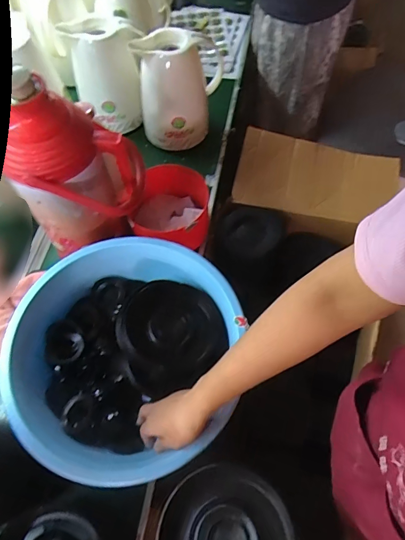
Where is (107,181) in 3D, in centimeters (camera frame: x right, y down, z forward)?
(-17.3, -16.0, 67.2)

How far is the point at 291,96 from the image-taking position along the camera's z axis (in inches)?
48.33

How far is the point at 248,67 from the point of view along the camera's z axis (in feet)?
4.44

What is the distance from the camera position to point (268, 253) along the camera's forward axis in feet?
2.69

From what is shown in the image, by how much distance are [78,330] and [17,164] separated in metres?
0.29

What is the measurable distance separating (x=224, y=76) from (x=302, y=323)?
1.02 m

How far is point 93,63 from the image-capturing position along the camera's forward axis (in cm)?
85.7

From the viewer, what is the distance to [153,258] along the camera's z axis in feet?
2.18

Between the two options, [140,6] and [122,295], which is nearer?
[122,295]

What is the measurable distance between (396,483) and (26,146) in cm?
58.8

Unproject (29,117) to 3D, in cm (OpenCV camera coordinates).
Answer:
(-23.6, -20.7, 50.3)

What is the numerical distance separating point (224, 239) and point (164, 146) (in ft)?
1.02

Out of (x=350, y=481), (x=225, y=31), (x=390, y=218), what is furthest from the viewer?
(x=225, y=31)

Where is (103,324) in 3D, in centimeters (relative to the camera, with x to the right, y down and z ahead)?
(-17.7, 9.8, 66.3)

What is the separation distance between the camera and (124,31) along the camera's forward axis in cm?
84.9

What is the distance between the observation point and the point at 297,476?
2.726 feet

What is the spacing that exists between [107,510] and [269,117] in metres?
1.45

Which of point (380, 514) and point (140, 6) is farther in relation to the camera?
point (140, 6)

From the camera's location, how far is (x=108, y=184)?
678 millimetres

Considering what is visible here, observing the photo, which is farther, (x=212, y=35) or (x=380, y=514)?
(x=212, y=35)

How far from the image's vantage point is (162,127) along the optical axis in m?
0.90

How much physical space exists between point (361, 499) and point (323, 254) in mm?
499

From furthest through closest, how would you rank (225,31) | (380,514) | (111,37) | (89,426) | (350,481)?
(225,31)
(111,37)
(89,426)
(350,481)
(380,514)
